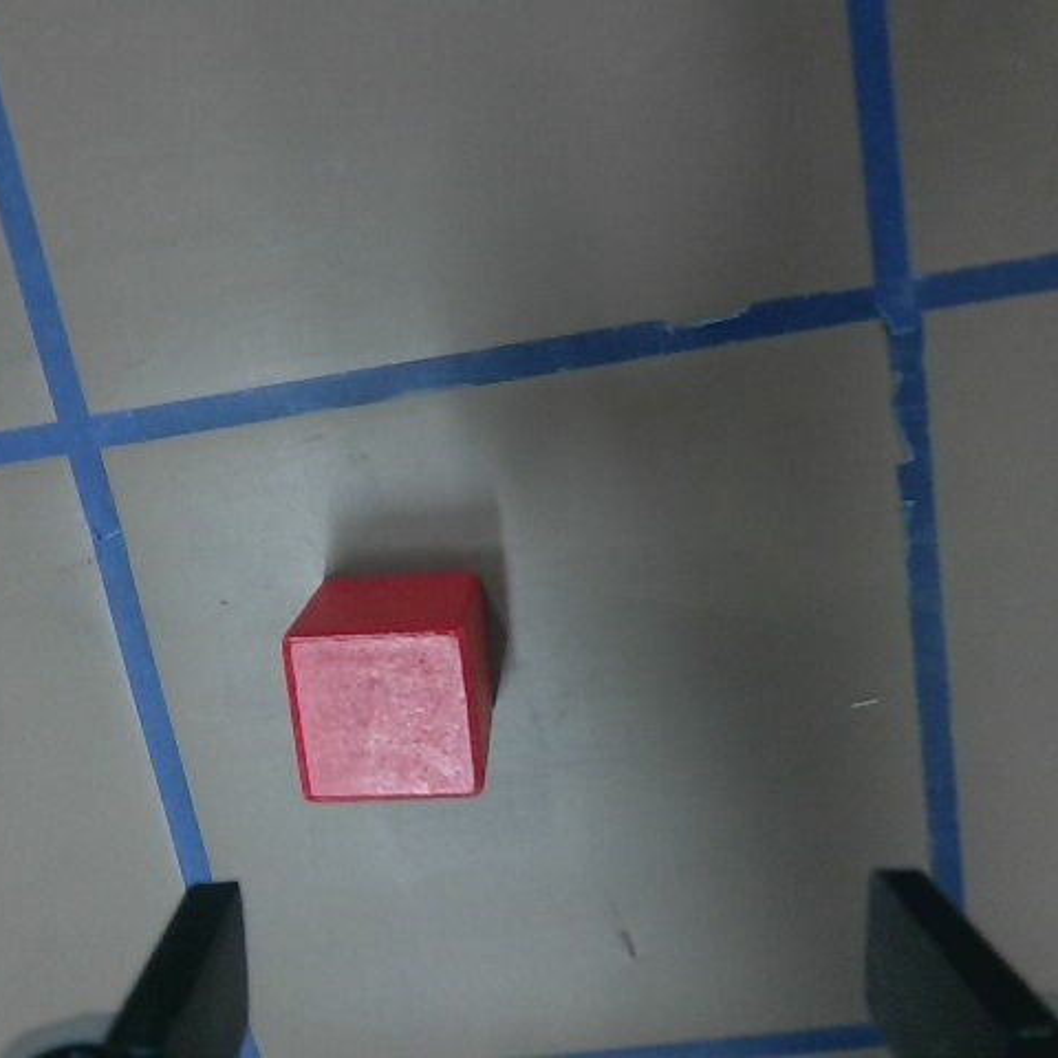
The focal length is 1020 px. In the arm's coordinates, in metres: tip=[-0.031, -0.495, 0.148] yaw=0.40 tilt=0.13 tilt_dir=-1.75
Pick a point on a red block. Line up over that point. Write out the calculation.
Red block: pixel (386, 651)
Going straight down, the gripper lands at: (547, 613)
Gap right in the image: about -0.041 m
Gap up in the image: about 0.005 m, after correcting for the viewing angle (in raw pixels, the point is below the landing spot)
Image right, in the arm's axes = (cos(yaw), sin(yaw)) = (cos(0.40), sin(0.40)) = (0.921, 0.389)
Image up, in the arm's axes = (-sin(yaw), cos(yaw)) = (-0.389, 0.921)
Move = gap right * image right + gap up * image up = -0.041 * (0.921, 0.389) + 0.005 * (-0.389, 0.921) = (-0.040, -0.011) m
Goal = tip + move = (-0.031, -0.495) + (-0.040, -0.011) = (-0.071, -0.506) m
Distance to move = sqrt((-0.040)^2 + (-0.011)^2) = 0.041 m
Lined up before the move (within 0.02 m)? 0.041 >= 0.02, so no
